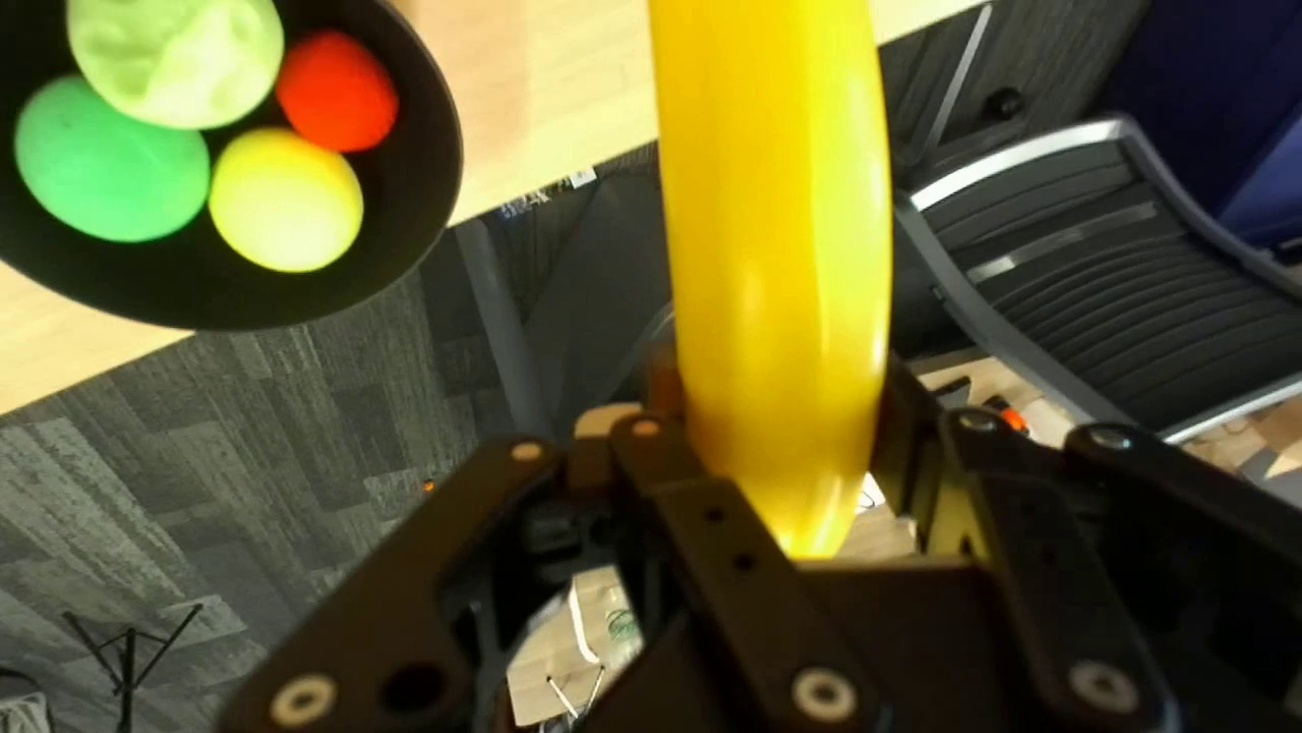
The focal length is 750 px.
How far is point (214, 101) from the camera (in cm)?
25.0
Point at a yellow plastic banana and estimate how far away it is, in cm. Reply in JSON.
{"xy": [775, 159], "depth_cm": 12.1}
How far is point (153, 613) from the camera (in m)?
2.24
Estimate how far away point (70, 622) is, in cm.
213.3
